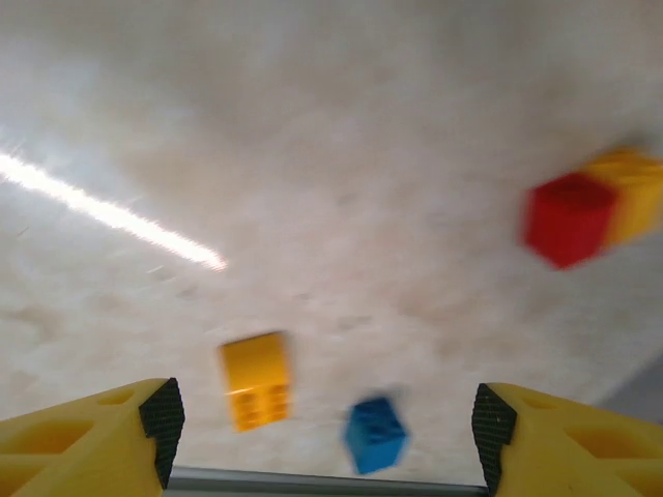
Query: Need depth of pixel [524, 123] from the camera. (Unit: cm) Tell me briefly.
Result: The camera is 19.3 cm from pixel [524, 123].
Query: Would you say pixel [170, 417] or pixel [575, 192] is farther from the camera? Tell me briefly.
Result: Pixel [575, 192] is further.
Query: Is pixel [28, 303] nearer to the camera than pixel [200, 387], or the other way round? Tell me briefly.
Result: Pixel [28, 303] is closest.
